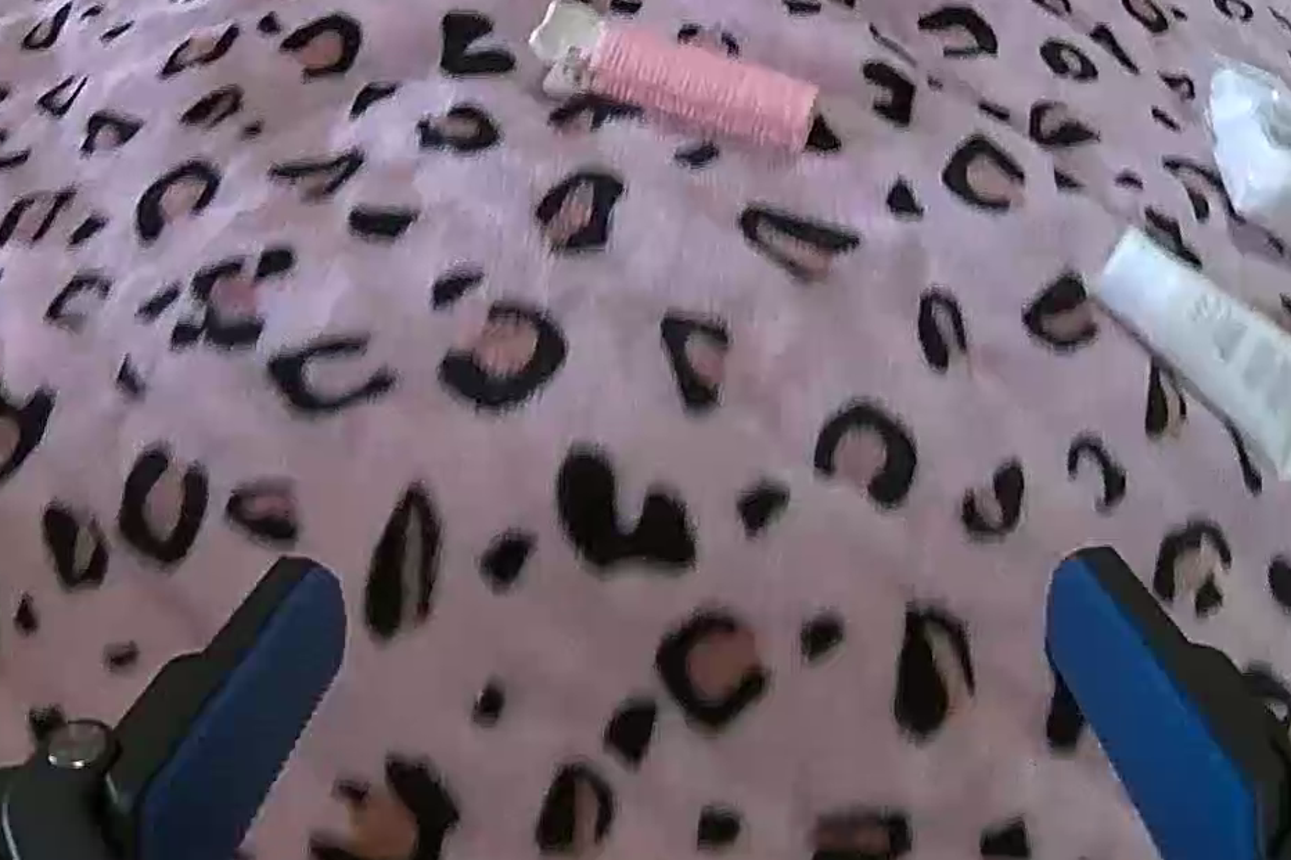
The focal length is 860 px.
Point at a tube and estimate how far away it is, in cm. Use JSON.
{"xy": [1221, 346], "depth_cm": 25.2}
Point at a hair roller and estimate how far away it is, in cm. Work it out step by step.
Position in the image: (680, 76)
Edge pixels: (531, 37), (810, 130)
Span in the image = sqrt((810 - 531)^2 + (130 - 37)^2) = 294 px
Actual span: about 10.7 cm
Depth = focal length * actual span / span in the image = 860 * 10.7 / 294 = 31.3 cm
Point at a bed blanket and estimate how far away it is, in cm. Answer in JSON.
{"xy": [582, 384], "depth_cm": 23.9}
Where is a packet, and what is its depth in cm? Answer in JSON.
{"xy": [1276, 148], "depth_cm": 29.3}
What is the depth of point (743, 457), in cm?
23.3
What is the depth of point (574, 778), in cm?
19.2
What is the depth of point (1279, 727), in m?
0.065
